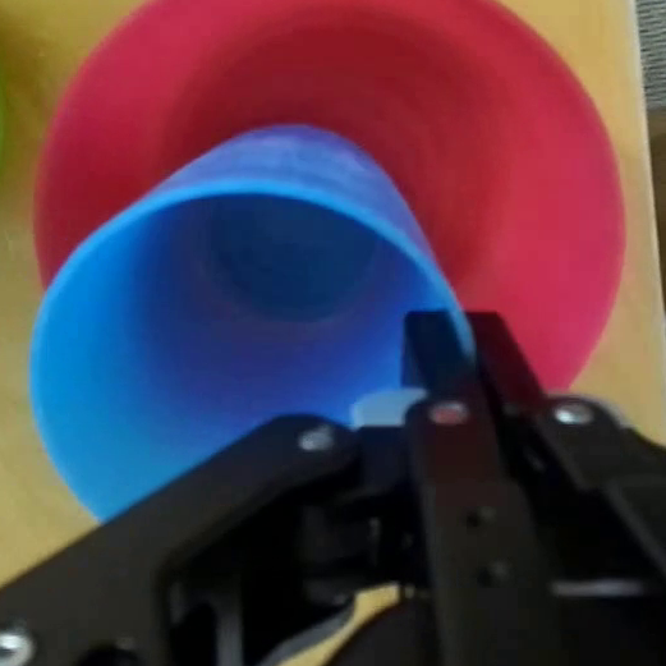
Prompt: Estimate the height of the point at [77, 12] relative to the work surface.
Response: 0.0 cm

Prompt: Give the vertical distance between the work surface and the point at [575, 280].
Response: 3.9 cm

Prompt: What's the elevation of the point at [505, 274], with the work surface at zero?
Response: 2.0 cm

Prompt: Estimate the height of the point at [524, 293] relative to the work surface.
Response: 2.7 cm

